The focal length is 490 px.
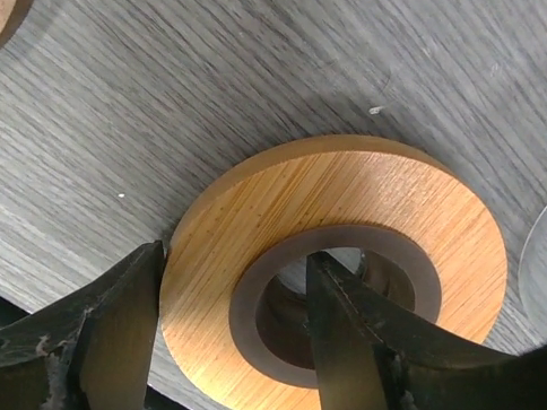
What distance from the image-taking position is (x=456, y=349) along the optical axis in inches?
2.99

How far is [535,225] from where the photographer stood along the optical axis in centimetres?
16.5

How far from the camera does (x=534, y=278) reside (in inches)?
6.93

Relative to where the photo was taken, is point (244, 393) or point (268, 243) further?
point (244, 393)

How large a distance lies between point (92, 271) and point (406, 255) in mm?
98

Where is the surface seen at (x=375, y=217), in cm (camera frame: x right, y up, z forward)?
(2.6, -0.3, 12.8)

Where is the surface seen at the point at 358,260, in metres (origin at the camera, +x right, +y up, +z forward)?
(0.028, -0.018, 0.162)

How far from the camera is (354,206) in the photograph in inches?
4.95

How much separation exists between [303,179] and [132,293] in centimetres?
4.9

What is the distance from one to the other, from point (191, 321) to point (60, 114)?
6.9cm

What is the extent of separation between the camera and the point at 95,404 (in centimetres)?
7.9

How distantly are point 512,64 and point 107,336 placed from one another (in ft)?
0.41

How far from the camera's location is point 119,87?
129 millimetres

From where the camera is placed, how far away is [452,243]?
0.13m

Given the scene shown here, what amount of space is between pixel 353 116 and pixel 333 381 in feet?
0.24

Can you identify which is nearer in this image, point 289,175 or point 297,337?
point 289,175

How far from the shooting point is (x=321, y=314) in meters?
0.12

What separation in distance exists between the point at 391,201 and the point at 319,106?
0.03 metres

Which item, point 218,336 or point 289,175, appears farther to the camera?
point 218,336

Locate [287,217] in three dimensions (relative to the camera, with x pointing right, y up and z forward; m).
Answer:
(0.003, -0.003, 0.126)

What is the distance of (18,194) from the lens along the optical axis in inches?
5.54
